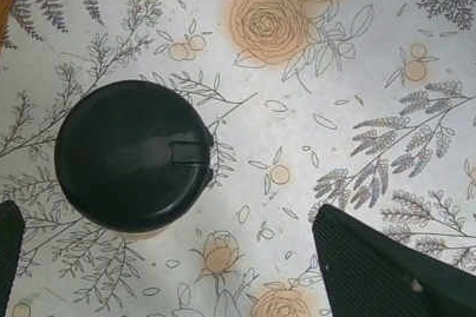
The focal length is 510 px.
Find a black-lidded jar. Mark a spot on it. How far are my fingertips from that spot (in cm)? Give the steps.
Where the fingertips would meet: at (169, 215), depth ≈ 14.9 cm
Black-lidded jar: at (131, 156), depth ≈ 13.0 cm
Forward = object depth − fingertip depth = 13.0 − 14.9 = -1.9 cm
Right of the fingertips ≈ -0.9 cm
Down from the fingertips ≈ -1.8 cm
Distance = √(forward² + right² + down²) = √((-1.9)² + (-0.9)² + (-1.8)²) = 2.8 cm
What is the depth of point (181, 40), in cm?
25.1
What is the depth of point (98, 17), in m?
0.250
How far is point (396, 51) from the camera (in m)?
0.256
